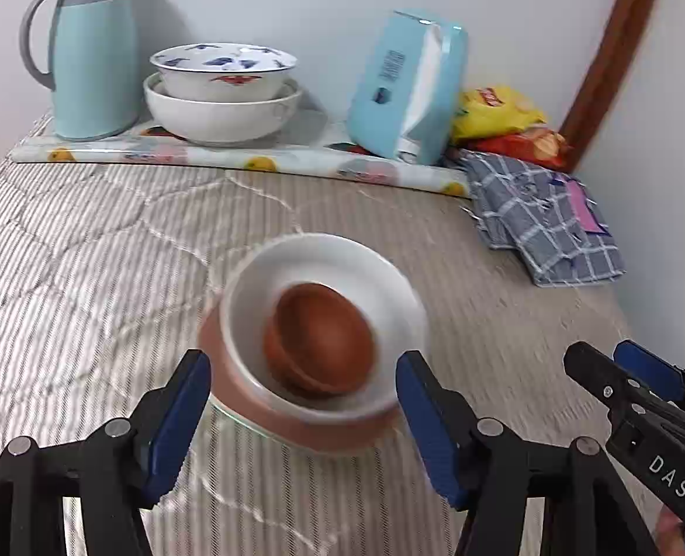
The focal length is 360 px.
I'm wondering how far point (550, 227) is from point (23, 75). In centimetres, please.
=> 85.2 centimeters
What's the camera depth reading for point (27, 184) (centimetres)?
=> 28.5 centimeters
depth from camera for point (352, 176)
In centimetres, please.
=> 41.1 centimeters
Please tell me the depth of point (148, 56) as seen from the camera. In centimetres, please.
=> 40.2 centimeters
If I drew a straight line from point (352, 176) to point (27, 184), how long would it be (centimetres)?
=> 39.6 centimeters
camera distance: point (550, 227) less than point (228, 177)?
=> no
how far away is point (23, 75) from the camera in this shot
In centimetres, please.
=> 33.5 centimeters
